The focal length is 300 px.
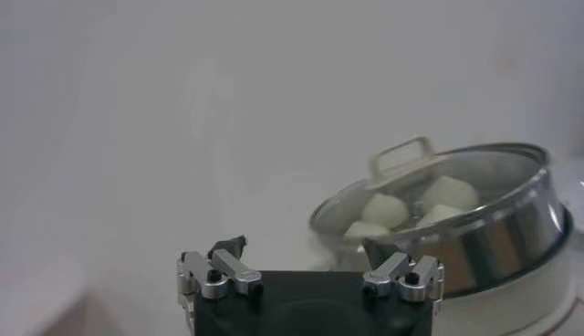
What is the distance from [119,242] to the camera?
0.650m

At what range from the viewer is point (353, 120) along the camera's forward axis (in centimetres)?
69.7

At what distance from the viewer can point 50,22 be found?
0.590m

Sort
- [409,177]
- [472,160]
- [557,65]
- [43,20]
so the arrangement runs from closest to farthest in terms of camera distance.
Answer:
1. [472,160]
2. [409,177]
3. [43,20]
4. [557,65]

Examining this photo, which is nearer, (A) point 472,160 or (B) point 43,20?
(A) point 472,160

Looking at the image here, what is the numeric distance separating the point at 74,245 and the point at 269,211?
1.393 ft

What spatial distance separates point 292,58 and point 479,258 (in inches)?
21.38

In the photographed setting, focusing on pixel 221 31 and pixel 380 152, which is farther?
pixel 380 152

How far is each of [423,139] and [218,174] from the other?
0.484 metres

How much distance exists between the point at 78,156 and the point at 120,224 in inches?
6.50

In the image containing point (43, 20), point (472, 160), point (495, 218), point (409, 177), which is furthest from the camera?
point (43, 20)

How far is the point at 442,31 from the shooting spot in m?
0.696

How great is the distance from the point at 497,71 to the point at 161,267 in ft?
2.973

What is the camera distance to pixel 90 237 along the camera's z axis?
0.642 m

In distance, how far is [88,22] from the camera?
1.971 feet

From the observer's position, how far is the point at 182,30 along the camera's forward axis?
2.057 feet

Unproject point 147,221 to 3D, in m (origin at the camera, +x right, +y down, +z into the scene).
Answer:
(-0.320, 0.114, 0.654)

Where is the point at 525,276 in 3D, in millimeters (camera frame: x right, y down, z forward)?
(226, 104, 290)

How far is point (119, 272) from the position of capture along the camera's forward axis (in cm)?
65.5

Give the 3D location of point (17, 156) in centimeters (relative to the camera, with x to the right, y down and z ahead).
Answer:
(-56.3, -2.6, 60.7)

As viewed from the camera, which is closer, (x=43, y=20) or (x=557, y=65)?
(x=43, y=20)

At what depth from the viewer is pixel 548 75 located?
728mm

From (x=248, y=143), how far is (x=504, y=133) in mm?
618
